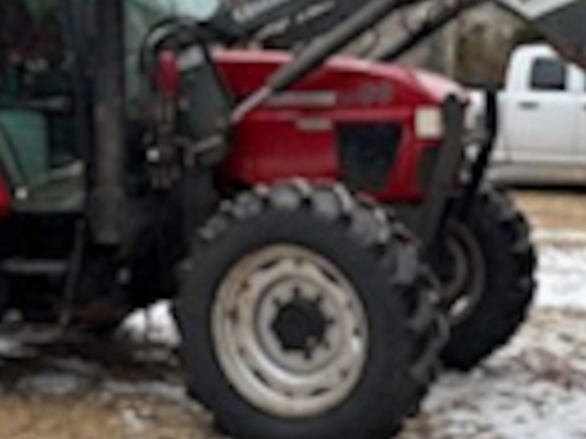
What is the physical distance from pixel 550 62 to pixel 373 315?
1083cm

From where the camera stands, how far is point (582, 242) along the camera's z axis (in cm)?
1038

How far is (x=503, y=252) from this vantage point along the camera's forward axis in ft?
18.7

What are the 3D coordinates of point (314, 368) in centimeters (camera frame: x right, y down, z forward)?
(8, 54, 444)

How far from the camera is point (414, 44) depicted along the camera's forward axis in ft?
17.6

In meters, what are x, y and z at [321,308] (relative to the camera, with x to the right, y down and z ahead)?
(0.10, 0.32, 4.37)

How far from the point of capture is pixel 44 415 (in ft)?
16.4

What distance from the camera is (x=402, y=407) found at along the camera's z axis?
13.7 feet

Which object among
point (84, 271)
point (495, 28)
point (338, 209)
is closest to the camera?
point (338, 209)

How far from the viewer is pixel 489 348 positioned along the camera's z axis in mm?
5758

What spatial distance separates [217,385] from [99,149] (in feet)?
3.59

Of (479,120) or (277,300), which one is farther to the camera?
(479,120)

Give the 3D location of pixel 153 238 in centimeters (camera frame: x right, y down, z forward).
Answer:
(-59, 8, 511)

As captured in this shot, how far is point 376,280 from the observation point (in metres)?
4.15

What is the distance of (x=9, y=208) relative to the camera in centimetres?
502

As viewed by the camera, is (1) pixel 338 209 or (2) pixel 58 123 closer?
(1) pixel 338 209

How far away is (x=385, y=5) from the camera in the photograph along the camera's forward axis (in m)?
4.59

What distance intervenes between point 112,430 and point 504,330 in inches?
78.1

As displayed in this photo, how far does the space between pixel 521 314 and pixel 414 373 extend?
174 cm

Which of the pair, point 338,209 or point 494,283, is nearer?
point 338,209

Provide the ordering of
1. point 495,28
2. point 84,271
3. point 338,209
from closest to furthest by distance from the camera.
point 338,209, point 84,271, point 495,28

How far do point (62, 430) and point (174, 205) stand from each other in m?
1.02

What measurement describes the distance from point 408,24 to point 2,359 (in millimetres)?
2554
